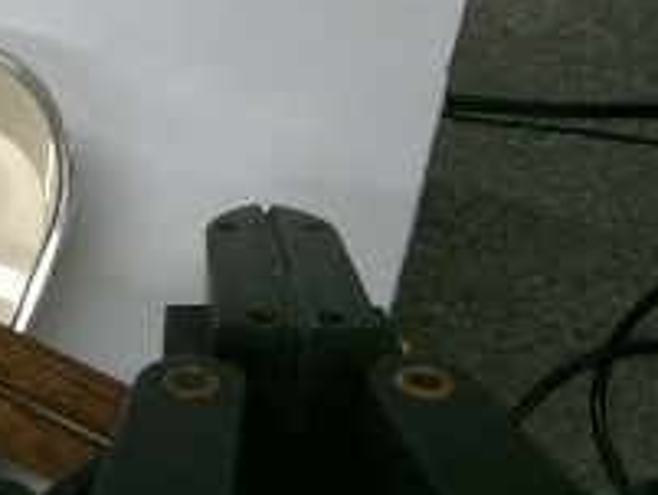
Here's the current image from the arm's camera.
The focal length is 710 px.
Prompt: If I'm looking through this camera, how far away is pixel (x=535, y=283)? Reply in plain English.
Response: Along the camera's viewing axis, pixel (x=535, y=283) is 791 mm out.

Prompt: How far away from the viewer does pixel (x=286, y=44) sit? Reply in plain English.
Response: In this image, the depth of pixel (x=286, y=44) is roughly 136 mm.

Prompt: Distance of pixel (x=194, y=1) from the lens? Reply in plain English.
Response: The distance between the camera and pixel (x=194, y=1) comes out to 137 mm.

